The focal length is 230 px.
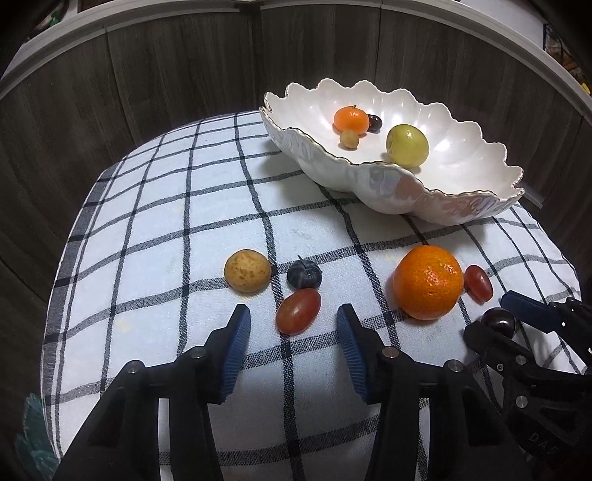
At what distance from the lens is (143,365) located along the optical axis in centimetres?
6.5

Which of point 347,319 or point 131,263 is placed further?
point 131,263

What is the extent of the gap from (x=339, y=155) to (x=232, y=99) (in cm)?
52.9

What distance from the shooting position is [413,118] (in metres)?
0.260

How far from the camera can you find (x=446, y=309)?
102 millimetres

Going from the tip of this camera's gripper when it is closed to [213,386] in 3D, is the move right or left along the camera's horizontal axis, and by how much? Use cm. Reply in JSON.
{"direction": "left", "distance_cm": 2.7}

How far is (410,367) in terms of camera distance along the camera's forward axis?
0.065 meters

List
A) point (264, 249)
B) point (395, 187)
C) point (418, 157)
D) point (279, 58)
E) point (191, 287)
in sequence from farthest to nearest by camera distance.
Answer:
point (279, 58)
point (418, 157)
point (264, 249)
point (191, 287)
point (395, 187)

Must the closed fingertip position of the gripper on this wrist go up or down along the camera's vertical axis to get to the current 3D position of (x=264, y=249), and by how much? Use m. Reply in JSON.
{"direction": "up", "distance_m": 0.036}

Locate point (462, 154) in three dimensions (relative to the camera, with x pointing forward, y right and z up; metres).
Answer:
(0.216, 0.222, 0.127)

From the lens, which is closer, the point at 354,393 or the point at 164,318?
the point at 354,393

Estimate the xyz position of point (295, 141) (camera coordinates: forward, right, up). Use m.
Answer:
(0.134, 0.002, 0.071)

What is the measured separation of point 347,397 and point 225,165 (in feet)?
0.770

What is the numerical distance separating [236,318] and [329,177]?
0.343 ft

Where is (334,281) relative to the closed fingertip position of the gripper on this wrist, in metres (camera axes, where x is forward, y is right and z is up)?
(0.009, 0.026, 0.016)

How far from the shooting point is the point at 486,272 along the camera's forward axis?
138 mm

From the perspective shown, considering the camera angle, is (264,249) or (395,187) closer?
(395,187)

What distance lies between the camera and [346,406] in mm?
92

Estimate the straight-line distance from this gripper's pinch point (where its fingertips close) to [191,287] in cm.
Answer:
6.6

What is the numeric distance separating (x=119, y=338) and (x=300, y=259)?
13.1cm

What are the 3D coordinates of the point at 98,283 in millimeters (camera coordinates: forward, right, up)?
(131, -155, -25)

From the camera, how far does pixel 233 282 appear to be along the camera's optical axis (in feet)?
0.408

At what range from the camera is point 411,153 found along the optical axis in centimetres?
18.6

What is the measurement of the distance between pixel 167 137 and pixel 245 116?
0.434ft

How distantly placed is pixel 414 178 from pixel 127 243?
0.214 meters

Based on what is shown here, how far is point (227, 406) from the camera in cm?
9.2

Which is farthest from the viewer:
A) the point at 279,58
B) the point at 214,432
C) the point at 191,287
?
the point at 279,58
